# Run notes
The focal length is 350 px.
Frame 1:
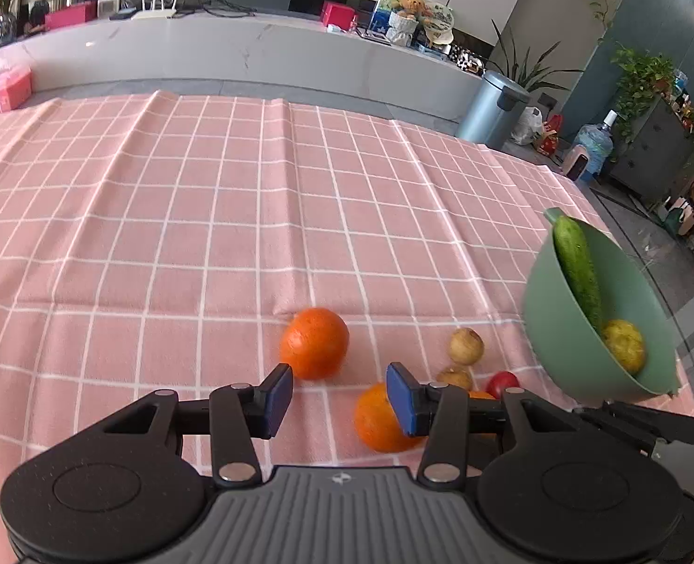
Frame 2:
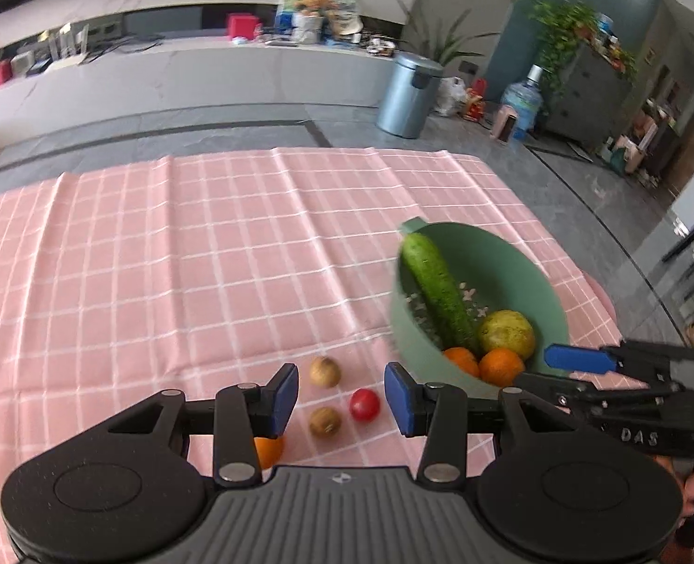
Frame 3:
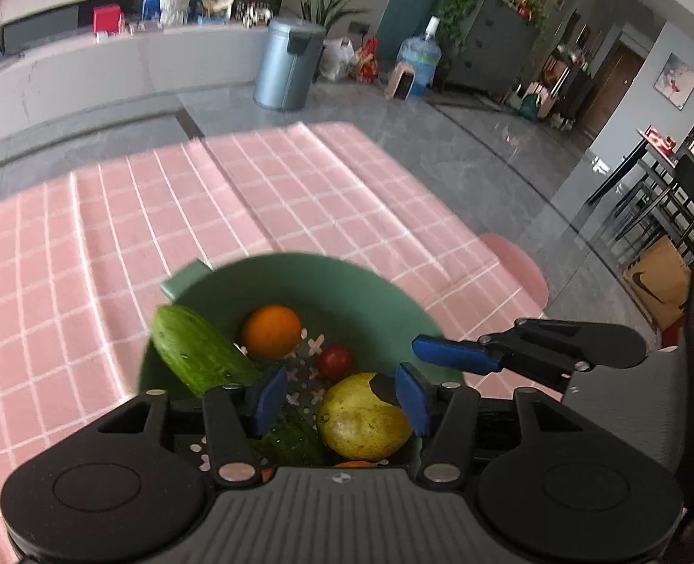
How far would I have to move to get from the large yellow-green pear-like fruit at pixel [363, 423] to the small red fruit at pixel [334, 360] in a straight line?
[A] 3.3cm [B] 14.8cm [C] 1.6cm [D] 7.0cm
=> [D] 7.0cm
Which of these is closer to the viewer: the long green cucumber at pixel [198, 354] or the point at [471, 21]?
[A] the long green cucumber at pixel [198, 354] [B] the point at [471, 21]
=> [A] the long green cucumber at pixel [198, 354]
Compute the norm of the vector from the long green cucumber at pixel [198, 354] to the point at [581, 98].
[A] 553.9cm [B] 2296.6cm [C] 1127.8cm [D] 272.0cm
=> [A] 553.9cm
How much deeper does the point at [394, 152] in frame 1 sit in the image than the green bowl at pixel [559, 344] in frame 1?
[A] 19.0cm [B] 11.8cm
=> [A] 19.0cm
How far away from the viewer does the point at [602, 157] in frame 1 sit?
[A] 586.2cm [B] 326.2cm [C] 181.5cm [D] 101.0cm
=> [C] 181.5cm
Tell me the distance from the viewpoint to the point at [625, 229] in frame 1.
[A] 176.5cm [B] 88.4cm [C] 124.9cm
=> [A] 176.5cm
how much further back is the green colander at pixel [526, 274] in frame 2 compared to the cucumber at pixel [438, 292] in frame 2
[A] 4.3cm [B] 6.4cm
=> [B] 6.4cm
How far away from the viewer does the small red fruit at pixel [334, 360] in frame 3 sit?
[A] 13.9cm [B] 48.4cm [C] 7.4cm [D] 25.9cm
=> [D] 25.9cm
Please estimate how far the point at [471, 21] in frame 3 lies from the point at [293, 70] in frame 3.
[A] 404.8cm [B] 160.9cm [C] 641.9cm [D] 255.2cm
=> [B] 160.9cm
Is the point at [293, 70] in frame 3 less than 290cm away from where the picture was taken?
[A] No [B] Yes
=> [B] Yes
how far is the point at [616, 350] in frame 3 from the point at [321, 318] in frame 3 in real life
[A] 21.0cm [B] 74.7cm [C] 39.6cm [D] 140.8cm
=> [A] 21.0cm
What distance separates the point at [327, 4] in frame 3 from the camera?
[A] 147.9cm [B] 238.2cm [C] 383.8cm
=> [A] 147.9cm
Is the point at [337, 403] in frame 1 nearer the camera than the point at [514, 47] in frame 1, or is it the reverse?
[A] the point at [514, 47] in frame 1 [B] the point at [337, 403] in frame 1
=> [B] the point at [337, 403] in frame 1
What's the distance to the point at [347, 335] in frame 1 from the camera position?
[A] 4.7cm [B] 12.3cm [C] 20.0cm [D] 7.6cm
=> [C] 20.0cm
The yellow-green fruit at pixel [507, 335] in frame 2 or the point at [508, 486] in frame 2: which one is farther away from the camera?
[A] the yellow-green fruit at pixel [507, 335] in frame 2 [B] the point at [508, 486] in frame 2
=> [A] the yellow-green fruit at pixel [507, 335] in frame 2
